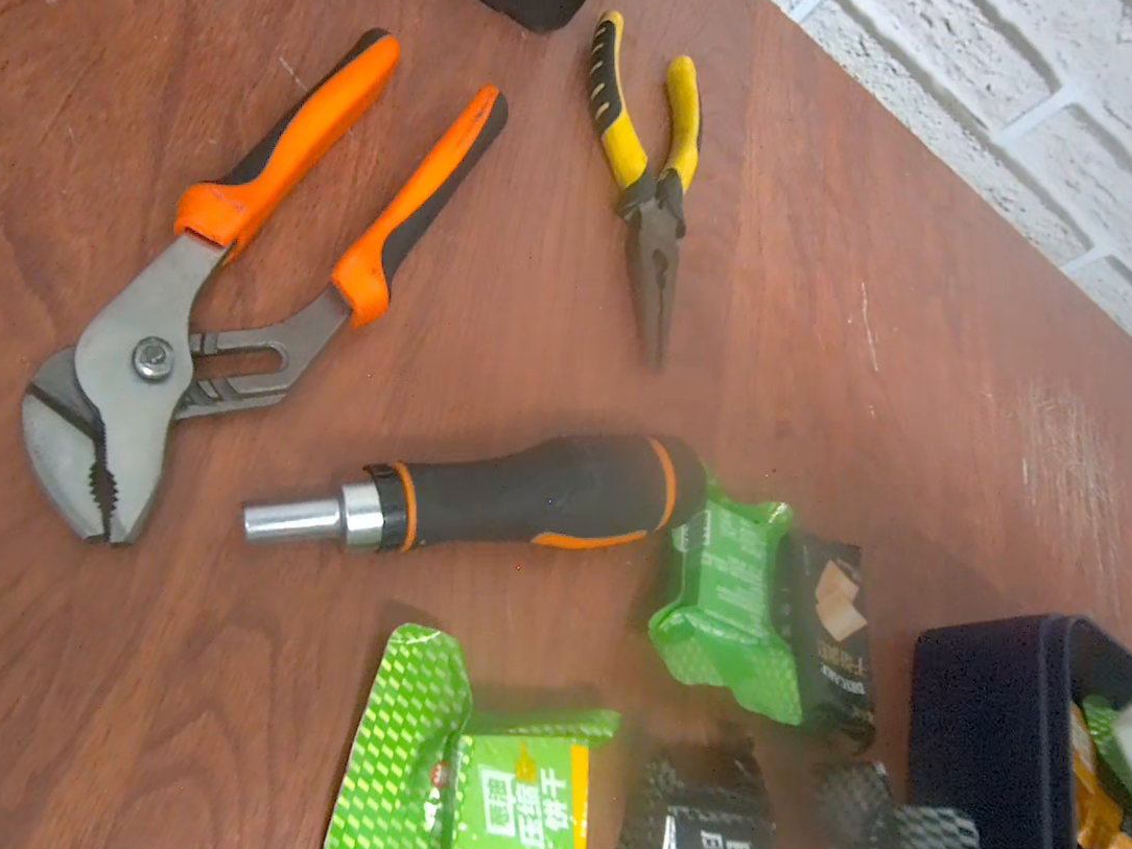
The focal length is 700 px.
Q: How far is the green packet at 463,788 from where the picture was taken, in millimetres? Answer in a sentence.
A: Measured from the camera, the green packet at 463,788 is 189 mm away.
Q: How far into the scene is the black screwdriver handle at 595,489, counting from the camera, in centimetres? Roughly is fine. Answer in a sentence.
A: Along the camera's viewing axis, the black screwdriver handle at 595,489 is 22 cm out.
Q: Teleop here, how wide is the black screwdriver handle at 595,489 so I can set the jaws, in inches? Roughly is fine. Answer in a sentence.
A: In reality, the black screwdriver handle at 595,489 is 1 in wide.
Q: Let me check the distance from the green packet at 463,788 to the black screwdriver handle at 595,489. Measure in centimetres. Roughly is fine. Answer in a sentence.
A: The Euclidean distance from the green packet at 463,788 to the black screwdriver handle at 595,489 measures 9 cm.
